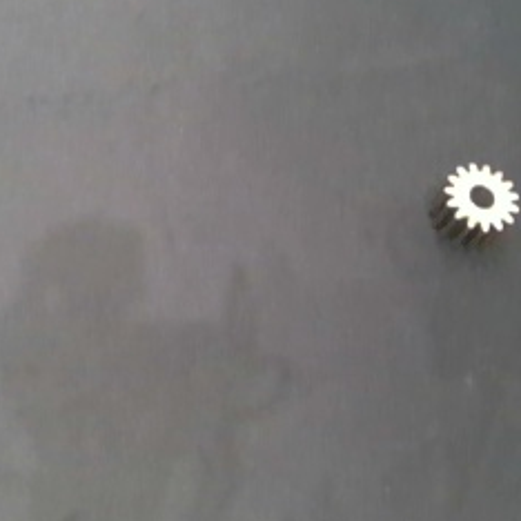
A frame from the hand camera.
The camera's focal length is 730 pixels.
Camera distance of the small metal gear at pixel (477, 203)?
I'd say 0.409 metres.
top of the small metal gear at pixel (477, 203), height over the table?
Its top is 0.022 metres up.
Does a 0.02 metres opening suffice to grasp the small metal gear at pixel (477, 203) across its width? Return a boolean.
false
